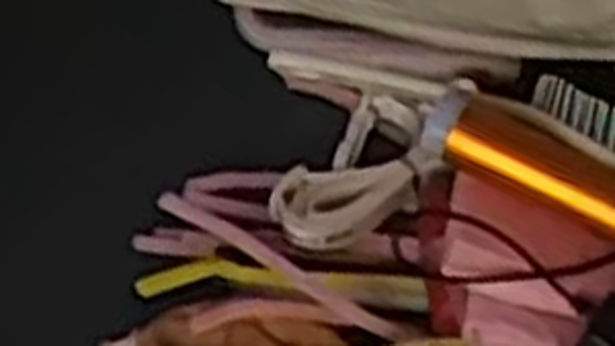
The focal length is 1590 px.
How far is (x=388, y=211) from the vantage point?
2.366 ft

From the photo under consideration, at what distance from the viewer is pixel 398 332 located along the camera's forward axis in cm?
69.6

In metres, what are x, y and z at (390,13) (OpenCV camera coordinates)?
(0.036, -0.069, 0.687)

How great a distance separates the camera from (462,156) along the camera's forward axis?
0.645 m

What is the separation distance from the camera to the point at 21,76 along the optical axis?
0.968 meters

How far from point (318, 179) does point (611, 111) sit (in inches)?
5.45

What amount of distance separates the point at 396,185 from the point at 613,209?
0.116m

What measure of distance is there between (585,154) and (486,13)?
82mm

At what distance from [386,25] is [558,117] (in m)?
0.090

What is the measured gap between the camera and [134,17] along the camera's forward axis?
3.080ft

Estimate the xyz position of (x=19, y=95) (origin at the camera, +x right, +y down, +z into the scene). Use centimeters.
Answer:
(-17.2, -4.7, 96.9)

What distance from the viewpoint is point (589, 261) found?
64.5 cm

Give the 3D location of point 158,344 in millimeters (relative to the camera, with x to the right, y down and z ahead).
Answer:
(-62, 72, 677)

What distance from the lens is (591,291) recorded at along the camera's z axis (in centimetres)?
63.6

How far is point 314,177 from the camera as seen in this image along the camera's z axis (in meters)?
0.715

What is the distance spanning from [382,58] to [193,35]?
0.244 metres

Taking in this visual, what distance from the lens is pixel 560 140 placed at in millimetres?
648
